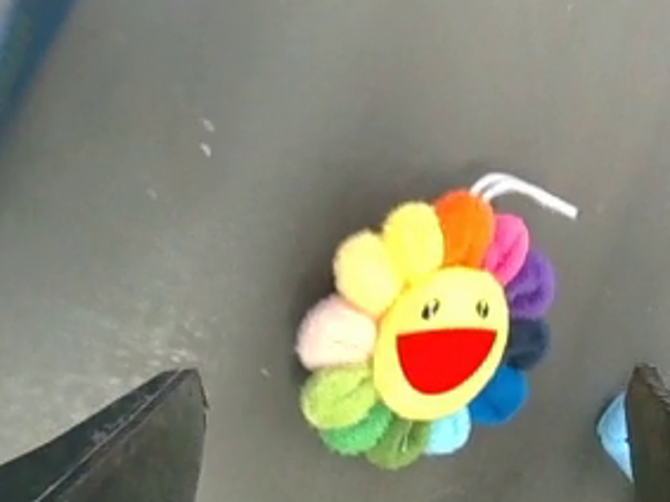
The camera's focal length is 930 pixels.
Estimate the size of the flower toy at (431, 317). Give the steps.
Physical size ≈ 7.9 cm
Edge pixels: (371, 460), (492, 177)
Size in the image = √((492 - 371)² + (460 - 177)²) = 308 px
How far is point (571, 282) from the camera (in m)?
0.267
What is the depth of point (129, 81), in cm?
18.8
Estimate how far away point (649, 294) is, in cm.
28.7
